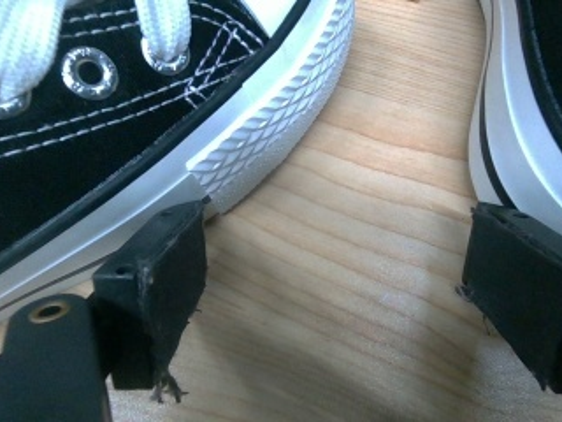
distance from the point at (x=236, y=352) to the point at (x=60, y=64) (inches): 3
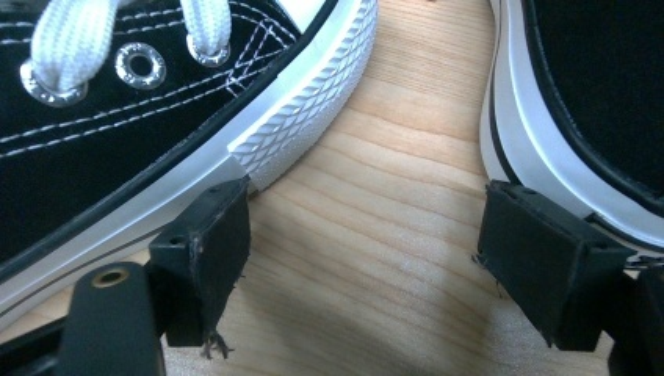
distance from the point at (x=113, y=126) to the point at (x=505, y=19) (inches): 5
